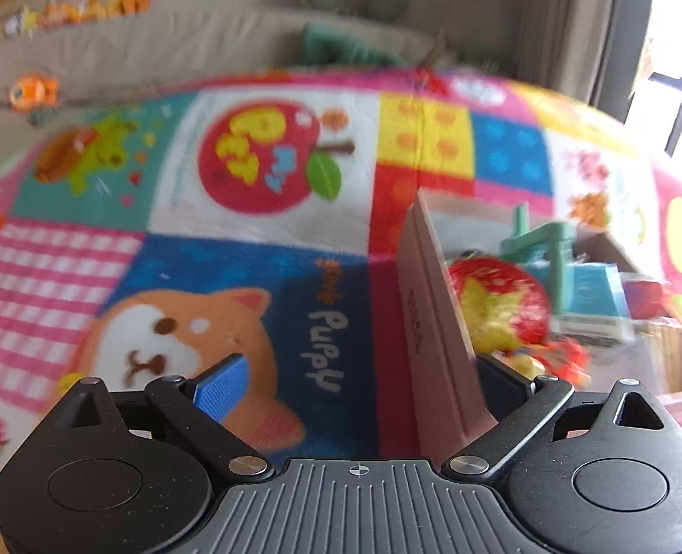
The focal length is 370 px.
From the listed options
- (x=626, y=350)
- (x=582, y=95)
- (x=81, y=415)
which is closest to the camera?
(x=81, y=415)

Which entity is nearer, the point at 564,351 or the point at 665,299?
the point at 564,351

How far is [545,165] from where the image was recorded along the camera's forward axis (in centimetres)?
35.7

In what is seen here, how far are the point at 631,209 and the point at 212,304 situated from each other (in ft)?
1.577

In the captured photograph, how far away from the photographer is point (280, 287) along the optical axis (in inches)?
10.45

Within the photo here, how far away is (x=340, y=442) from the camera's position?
0.586 feet

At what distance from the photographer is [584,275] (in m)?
0.212

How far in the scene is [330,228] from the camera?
32.3 centimetres

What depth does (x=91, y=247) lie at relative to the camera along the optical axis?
0.923ft

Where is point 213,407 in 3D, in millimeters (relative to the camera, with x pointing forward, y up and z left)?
(107, -40, 39)

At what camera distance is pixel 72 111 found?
852 mm

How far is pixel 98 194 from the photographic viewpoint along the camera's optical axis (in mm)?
302

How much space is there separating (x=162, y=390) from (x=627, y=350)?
21.7 cm

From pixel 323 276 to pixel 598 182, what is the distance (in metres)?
0.351

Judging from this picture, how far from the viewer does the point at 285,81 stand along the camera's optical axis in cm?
38.7

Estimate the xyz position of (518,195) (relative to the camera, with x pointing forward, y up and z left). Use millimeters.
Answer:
(346, 83, -180)

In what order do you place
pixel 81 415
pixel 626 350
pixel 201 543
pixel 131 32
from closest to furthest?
pixel 201 543, pixel 81 415, pixel 626 350, pixel 131 32

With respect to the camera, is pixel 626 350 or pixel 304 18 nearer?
pixel 626 350

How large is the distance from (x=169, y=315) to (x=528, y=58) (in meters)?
0.987

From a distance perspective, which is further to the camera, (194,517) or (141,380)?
(141,380)

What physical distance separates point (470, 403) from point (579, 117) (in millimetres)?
488

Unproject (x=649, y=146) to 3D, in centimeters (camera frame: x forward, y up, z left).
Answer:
(41.7, 20.5, -48.9)

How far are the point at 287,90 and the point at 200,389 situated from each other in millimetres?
350
